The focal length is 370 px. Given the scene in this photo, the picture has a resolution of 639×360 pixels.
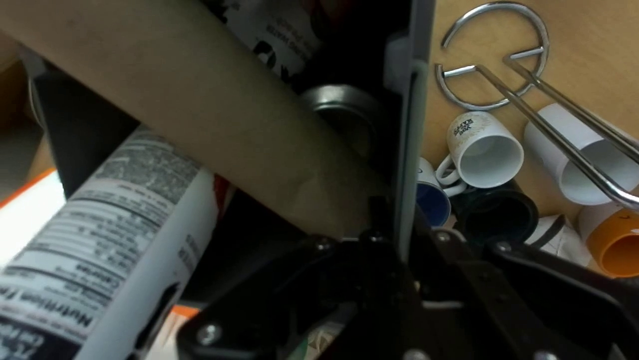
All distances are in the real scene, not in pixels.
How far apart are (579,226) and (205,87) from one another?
0.630 meters

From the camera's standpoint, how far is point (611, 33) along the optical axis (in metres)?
0.441

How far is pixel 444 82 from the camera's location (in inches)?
18.89

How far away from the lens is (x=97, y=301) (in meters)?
0.115

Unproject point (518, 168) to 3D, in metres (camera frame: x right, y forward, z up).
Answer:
(0.243, 0.455, 0.016)

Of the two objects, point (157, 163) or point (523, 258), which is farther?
point (157, 163)

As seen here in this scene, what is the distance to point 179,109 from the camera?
124 millimetres

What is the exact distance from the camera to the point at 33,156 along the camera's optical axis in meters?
0.639

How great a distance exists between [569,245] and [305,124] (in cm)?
58.2

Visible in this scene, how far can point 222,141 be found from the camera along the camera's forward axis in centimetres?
13.3

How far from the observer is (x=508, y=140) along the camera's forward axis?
46.3 cm

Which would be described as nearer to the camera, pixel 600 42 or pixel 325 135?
pixel 325 135

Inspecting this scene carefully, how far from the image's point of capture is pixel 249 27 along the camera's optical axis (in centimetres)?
18.4

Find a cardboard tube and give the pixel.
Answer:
(224,124)

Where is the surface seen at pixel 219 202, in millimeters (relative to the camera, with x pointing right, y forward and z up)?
(-46, 165, -9)

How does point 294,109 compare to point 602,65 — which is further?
point 602,65

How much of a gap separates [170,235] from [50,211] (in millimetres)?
298

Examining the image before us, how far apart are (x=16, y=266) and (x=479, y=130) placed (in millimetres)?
451
